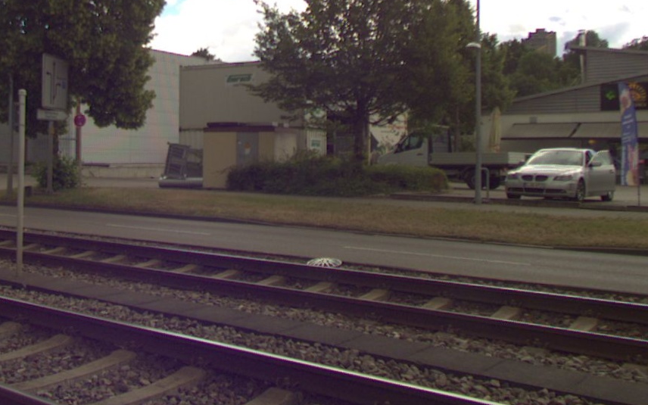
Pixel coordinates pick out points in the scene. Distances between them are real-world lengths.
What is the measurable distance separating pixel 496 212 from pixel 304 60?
719 cm

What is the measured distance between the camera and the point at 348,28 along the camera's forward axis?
23123 mm

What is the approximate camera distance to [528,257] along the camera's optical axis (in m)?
13.6

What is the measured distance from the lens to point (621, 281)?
10449 mm

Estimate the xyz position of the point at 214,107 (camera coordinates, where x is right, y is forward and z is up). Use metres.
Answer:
(-4.74, 32.43, 3.96)

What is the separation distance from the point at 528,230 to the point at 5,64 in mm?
16588

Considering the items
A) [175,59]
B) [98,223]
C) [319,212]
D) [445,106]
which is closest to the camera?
[98,223]

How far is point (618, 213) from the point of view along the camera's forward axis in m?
19.1

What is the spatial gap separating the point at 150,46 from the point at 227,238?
41.8 feet

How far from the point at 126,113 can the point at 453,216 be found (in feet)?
42.7

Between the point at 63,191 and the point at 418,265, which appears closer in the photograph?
the point at 418,265

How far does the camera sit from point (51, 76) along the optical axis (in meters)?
23.8

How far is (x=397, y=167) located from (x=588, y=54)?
21966 mm

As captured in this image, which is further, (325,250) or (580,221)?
(580,221)

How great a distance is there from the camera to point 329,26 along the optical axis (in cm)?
2340

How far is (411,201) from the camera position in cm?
2231

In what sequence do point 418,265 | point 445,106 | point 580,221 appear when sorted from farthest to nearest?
point 445,106, point 580,221, point 418,265

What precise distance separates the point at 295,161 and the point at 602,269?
62.2 ft

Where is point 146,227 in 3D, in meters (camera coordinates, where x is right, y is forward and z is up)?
(-4.19, 17.56, -0.60)

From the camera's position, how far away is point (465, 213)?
60.1 feet

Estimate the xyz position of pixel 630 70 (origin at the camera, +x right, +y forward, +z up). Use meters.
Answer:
(17.09, 46.52, 7.49)

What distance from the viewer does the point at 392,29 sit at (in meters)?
23.0

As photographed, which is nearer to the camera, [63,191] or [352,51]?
[352,51]
